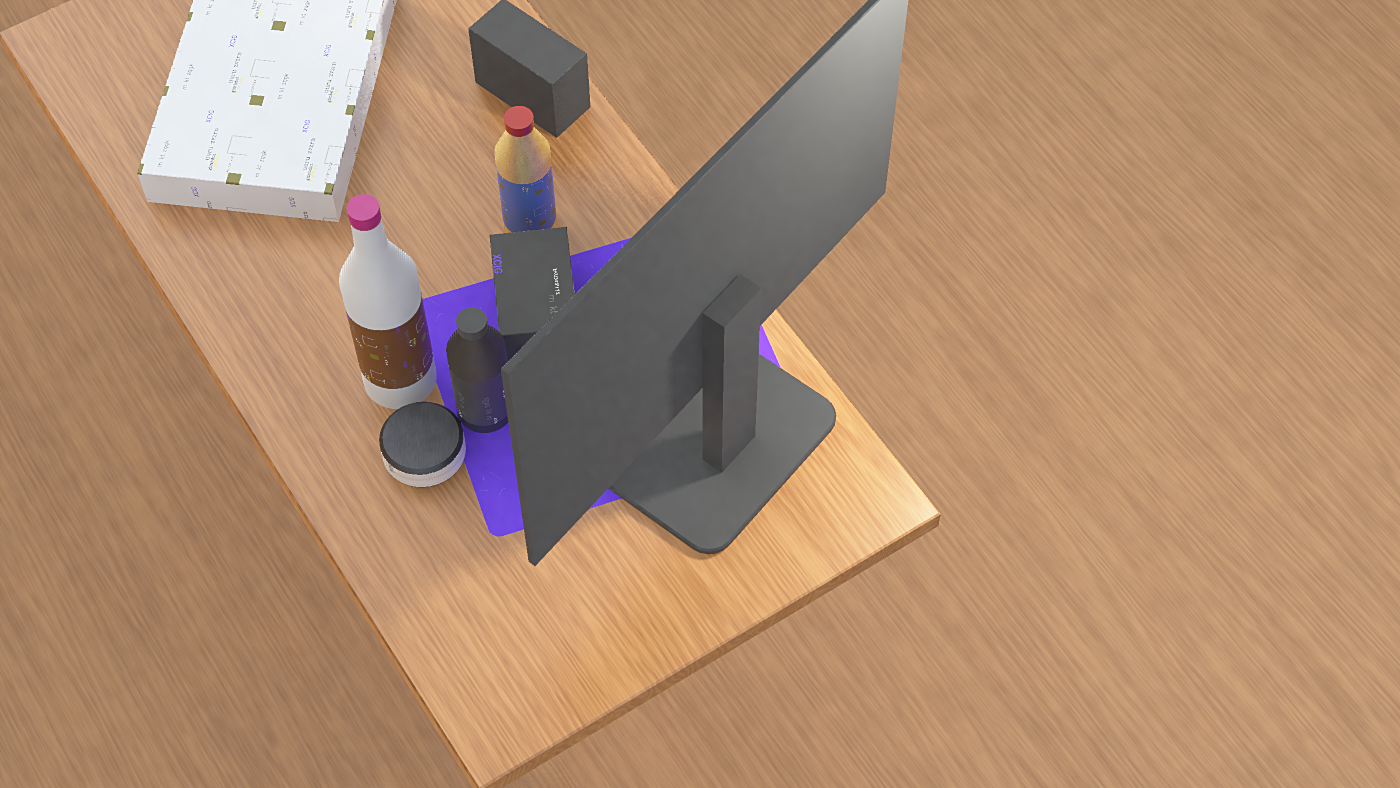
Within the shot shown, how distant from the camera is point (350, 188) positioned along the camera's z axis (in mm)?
2450

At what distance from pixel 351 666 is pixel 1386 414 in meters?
1.468

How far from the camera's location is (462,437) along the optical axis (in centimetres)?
224.8

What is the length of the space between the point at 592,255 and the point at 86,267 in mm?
1149

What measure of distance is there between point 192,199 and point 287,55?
197 mm

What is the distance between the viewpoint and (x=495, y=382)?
2.215 metres

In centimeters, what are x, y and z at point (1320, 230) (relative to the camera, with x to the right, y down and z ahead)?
(91.4, -24.1, 328.3)

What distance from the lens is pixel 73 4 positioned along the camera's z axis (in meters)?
2.587

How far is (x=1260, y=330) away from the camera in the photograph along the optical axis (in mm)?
3192

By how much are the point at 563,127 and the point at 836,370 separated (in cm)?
80.1

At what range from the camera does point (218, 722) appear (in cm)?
287.9

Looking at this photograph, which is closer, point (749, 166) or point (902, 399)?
point (749, 166)

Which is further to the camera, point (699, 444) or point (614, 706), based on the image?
point (699, 444)

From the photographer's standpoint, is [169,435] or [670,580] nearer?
[670,580]

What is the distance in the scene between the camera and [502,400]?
225.2cm

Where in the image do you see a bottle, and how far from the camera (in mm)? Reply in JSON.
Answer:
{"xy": [385, 312], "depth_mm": 2149}

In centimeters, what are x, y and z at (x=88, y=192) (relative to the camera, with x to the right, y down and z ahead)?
(-91.0, -30.0, 331.8)

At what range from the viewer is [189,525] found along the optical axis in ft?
9.934
